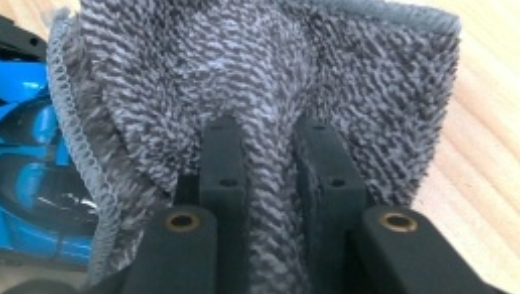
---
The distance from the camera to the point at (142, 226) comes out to 0.087 m.
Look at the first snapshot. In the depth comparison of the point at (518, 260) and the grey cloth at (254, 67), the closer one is the grey cloth at (254, 67).
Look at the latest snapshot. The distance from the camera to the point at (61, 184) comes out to 0.128 m.
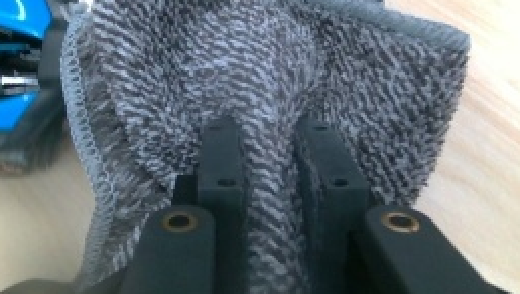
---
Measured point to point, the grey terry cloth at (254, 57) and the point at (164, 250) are 0.047 m apart.
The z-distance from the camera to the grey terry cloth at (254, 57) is 0.092 m.
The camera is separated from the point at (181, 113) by 0.092 m.
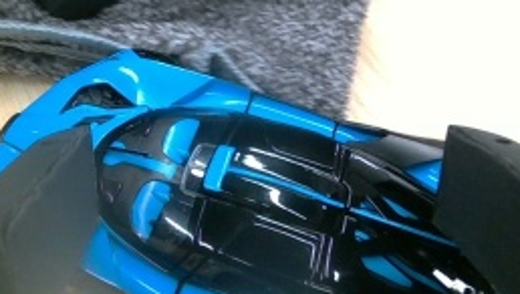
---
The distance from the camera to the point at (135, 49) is 0.128 m.
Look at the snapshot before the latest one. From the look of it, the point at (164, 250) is 0.061 m from the camera.
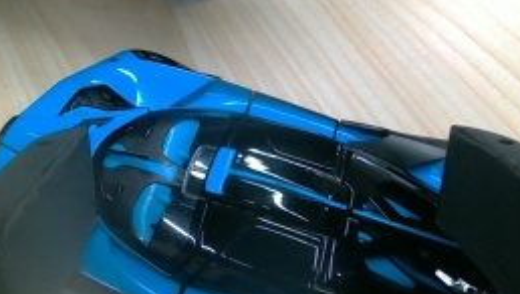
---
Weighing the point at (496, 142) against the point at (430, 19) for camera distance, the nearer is the point at (496, 142).
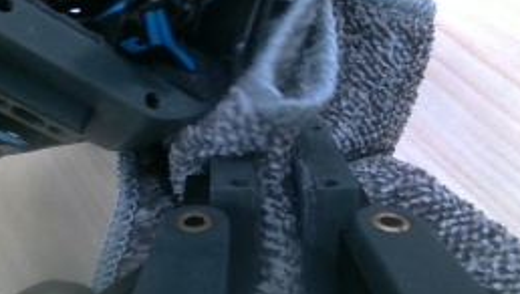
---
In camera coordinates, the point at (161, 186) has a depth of 0.099 m.
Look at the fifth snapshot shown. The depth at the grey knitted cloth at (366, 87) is 0.111 m.
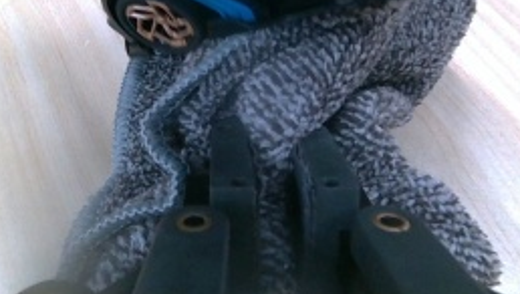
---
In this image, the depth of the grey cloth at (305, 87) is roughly 0.092 m.
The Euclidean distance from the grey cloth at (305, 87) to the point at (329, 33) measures 0.013 m.
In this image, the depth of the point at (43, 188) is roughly 0.161 m.
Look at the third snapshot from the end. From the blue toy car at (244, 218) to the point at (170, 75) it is 0.046 m.
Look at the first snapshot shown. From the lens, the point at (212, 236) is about 0.065 m away.
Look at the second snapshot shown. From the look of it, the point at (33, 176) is 0.150 m from the camera.
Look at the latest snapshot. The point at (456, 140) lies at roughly 0.154 m from the camera.
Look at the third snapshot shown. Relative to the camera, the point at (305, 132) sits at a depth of 0.114 m.
